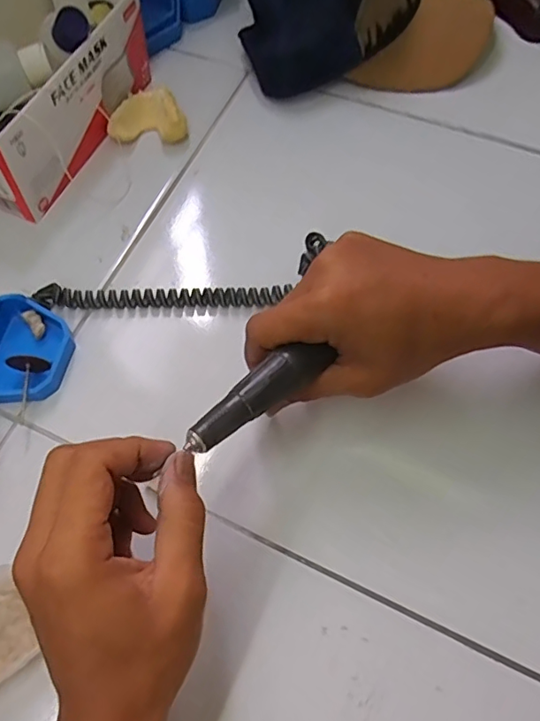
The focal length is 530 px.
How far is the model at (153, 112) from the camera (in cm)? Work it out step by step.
Edges: (108, 120), (187, 120)
True size ≈ 7.1 cm
Apparent size = 187 - 108 = 79 px
Depth = focal length × true size / apparent size = 530 × 7.1 / 79 = 47.6 cm
